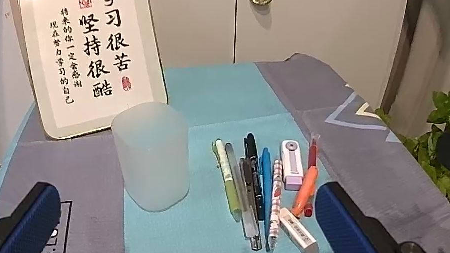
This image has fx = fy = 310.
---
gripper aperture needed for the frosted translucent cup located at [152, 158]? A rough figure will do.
7 centimetres

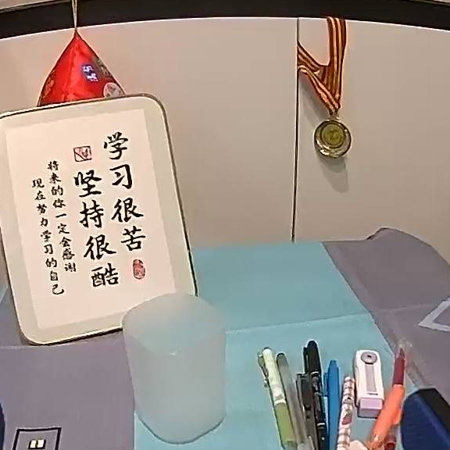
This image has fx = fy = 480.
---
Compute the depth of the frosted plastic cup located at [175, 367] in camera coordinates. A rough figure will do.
32 centimetres

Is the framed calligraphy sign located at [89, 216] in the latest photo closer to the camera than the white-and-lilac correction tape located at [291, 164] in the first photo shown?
no

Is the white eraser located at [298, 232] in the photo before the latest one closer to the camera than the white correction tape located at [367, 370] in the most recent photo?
yes

